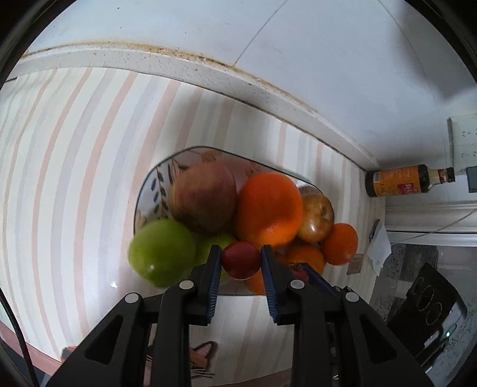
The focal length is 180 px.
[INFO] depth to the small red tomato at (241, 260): 111 millimetres.
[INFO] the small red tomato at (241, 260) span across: 25 millimetres.
